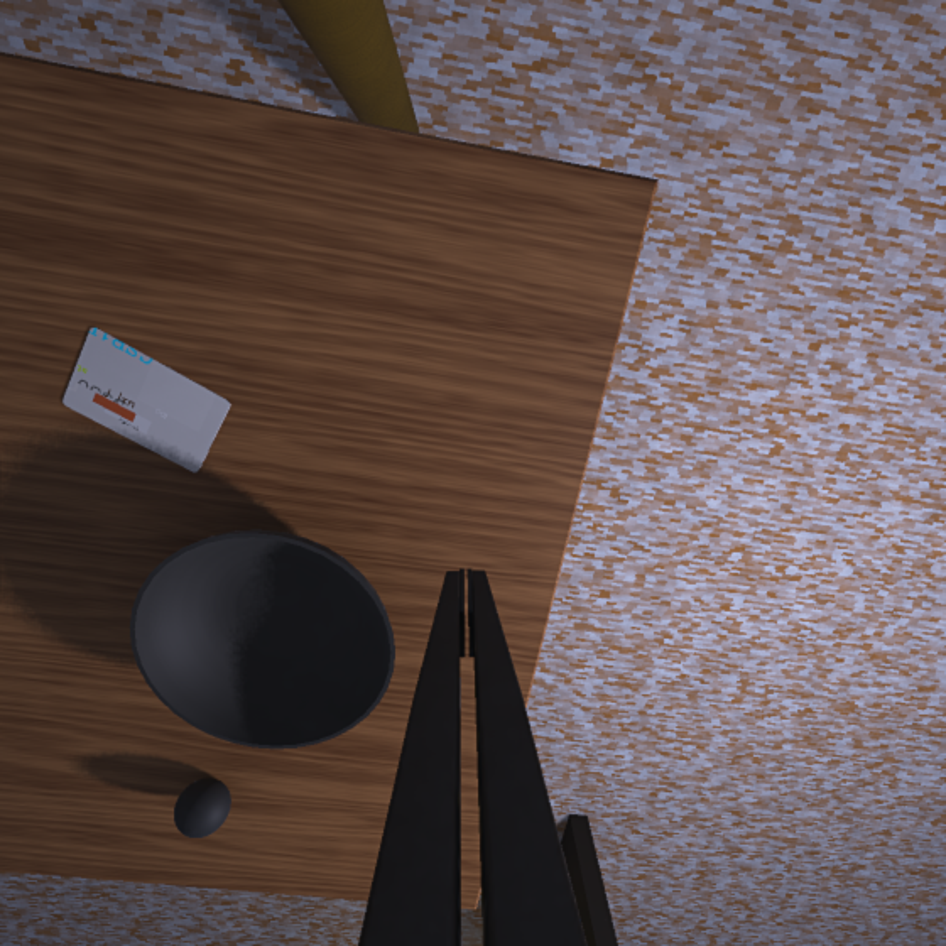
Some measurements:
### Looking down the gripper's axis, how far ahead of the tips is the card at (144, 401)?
0.183 m

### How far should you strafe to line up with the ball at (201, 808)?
0.195 m left

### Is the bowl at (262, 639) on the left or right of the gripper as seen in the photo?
left

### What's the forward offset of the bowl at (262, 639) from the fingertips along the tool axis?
0.174 m

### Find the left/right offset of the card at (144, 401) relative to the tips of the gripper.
0.192 m left

